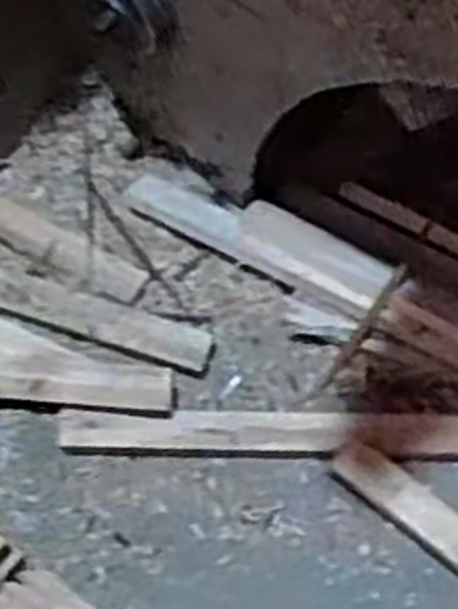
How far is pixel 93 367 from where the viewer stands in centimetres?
114.6

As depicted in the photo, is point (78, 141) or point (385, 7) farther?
point (78, 141)

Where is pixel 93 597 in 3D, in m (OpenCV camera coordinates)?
(-0.127, 0.275, 1.043)

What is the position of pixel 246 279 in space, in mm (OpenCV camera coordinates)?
(19, -25, 1187)

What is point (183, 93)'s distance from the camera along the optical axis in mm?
1171

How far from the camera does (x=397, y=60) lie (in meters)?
0.890

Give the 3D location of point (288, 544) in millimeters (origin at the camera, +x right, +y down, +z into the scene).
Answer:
(57, 231, 1063)

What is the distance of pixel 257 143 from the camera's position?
1.132 metres

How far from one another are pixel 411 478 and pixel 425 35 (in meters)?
0.440

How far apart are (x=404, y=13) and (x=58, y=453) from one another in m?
0.538

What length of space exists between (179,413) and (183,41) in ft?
1.174

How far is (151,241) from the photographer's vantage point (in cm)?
121.8

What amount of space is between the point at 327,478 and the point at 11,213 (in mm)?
440

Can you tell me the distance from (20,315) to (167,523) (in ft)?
0.897

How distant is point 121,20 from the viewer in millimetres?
1090

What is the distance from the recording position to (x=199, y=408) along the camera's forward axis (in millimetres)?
1129

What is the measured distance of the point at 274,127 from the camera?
3.561 ft

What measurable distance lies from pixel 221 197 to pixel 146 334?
0.176 metres

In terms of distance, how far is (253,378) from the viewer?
1.144m
